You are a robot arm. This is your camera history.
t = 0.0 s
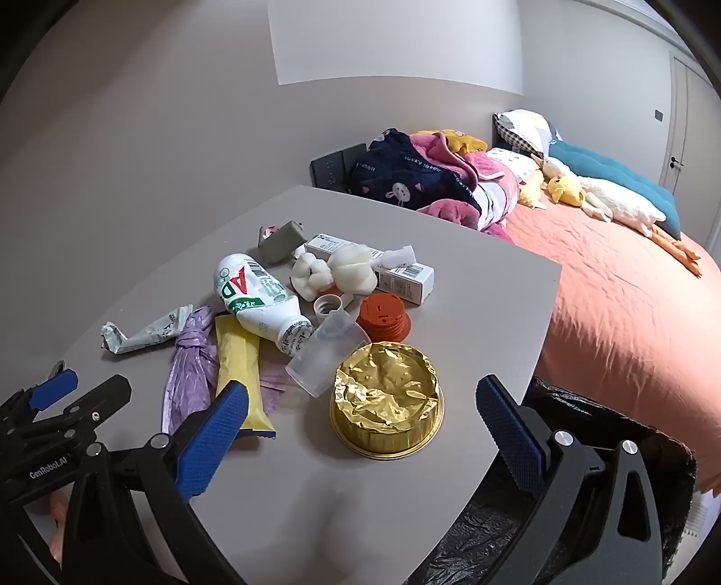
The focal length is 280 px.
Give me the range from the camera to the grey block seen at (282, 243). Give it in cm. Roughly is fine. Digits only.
30
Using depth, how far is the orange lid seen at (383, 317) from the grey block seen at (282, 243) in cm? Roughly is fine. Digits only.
17
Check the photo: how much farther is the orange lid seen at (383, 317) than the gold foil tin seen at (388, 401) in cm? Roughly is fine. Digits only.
5
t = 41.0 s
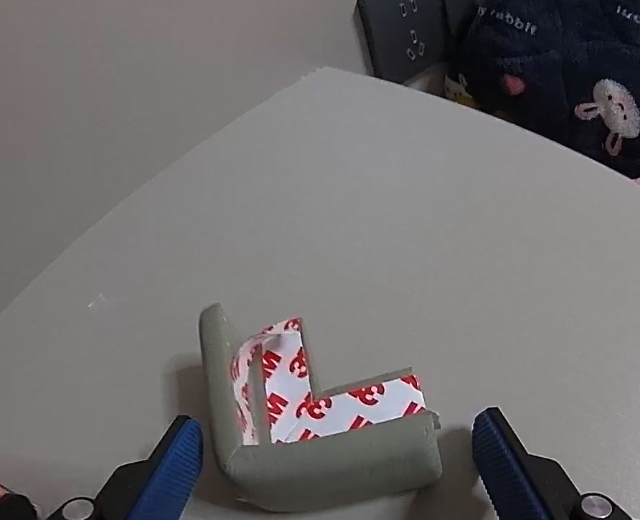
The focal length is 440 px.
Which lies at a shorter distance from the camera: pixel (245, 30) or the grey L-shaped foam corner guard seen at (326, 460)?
grey L-shaped foam corner guard seen at (326, 460)
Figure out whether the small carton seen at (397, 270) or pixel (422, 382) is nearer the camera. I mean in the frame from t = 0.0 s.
pixel (422, 382)
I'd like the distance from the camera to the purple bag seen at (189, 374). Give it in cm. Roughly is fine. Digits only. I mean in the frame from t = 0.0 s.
20
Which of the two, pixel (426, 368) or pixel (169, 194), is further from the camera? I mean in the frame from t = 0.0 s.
pixel (169, 194)
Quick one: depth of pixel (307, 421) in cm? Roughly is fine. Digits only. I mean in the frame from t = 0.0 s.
19
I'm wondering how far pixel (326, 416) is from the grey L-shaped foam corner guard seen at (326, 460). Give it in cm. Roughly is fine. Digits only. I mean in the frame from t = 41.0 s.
2
